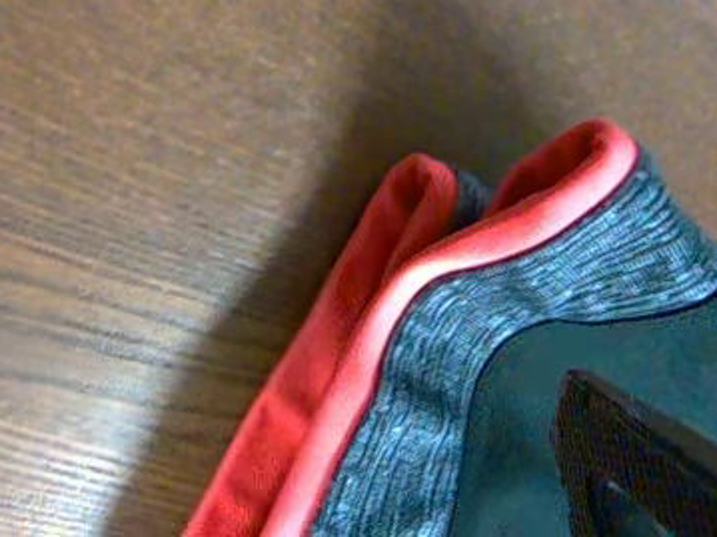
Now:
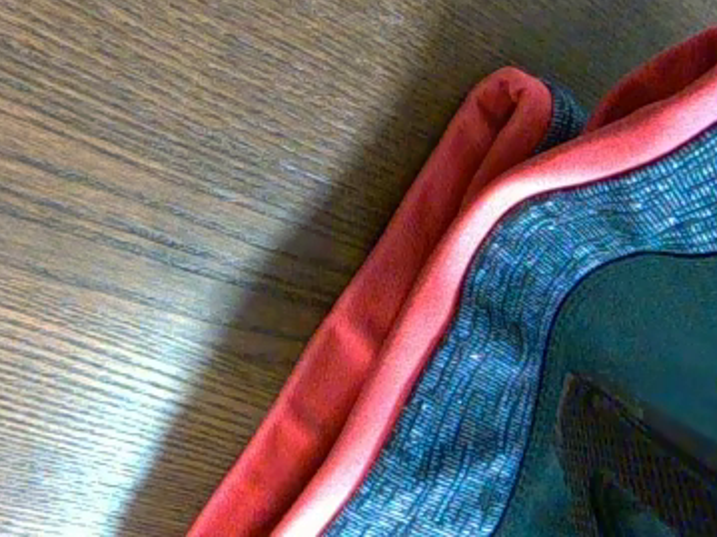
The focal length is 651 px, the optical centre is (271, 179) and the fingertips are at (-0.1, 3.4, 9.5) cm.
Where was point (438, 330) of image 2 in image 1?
[360, 406]
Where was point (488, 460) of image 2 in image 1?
[415, 528]
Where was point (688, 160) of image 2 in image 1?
[572, 242]
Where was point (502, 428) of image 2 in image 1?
[427, 496]
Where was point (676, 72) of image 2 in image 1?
[557, 162]
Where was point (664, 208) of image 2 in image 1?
[559, 283]
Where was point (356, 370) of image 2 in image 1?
[289, 444]
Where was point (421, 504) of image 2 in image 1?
out of view
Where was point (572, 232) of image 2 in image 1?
[482, 306]
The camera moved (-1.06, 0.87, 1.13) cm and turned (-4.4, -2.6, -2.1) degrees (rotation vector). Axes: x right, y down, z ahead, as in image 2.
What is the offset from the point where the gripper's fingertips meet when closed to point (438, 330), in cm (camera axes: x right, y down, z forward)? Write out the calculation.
Match in image 1: (360, 406)
Lens distortion: small
Corrected for the turn = (360, 406) rotated by (4.4, 2.6, 2.1) degrees = (380, 356)
Disparity in x = 380 − 438 = -58 px
Pixels from centre = 380 − 271 = 109 px
Depth = (focal length × move right − pixels from centre × move ahead) / disparity = (651 × (-1.06) − 109 × 1.13) / (-58) = (-690.06 − 123.17) / (-58) = -813.23 / (-58) = 14.0 cm
Right of the camera = (x − centre x) × depth / focal length = (438 − 271) × 14.0 / 651 = 3.6 cm
Down from the camera = (y − centre y) × depth / focal length = (330 − 179) × 14.0 / 651 = 3.2 cm
From the fingertips = (right, down, depth) − fingertips = (3.6, 3.2, 14.0) − (-0.1, 3.4, 9.5) = (3.7, -0.2, 4.5) cm
Would closing now pinch that exact spot? no
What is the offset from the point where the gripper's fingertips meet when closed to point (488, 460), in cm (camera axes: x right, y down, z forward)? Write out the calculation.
Match in image 1: (415, 528)
Lens distortion: small
Corrected for the turn = (415, 528) rotated by (4.4, 2.6, 2.1) degrees = (429, 475)
Disparity in x = 429 − 488 = -59 px
Pixels from centre = 429 − 271 = 158 px
Depth = (focal length × move right − pixels from centre × move ahead) / disparity = (651 × (-1.06) − 158 × 1.13) / (-59) = (-690.06 − 178.54) / (-59) = -868.6 / (-59) = 14.7 cm
Right of the camera = (x − centre x) × depth / focal length = (488 − 271) × 14.7 / 651 = 4.9 cm
Down from the camera = (y − centre y) × depth / focal length = (460 − 179) × 14.7 / 651 = 6.3 cm
From the fingertips = (right, down, depth) − fingertips = (4.9, 6.3, 14.7) − (-0.1, 3.4, 9.5) = (5.0, 2.9, 5.2) cm
Would closing now pinch that exact spot? no
